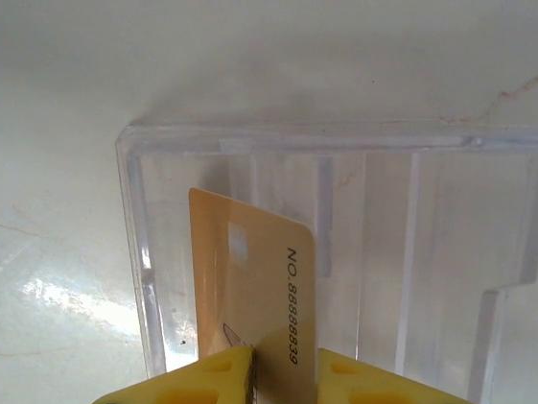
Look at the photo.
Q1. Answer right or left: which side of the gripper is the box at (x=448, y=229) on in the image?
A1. right

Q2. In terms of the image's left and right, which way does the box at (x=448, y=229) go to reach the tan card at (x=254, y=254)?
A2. left

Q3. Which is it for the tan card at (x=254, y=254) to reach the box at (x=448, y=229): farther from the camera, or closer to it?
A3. farther

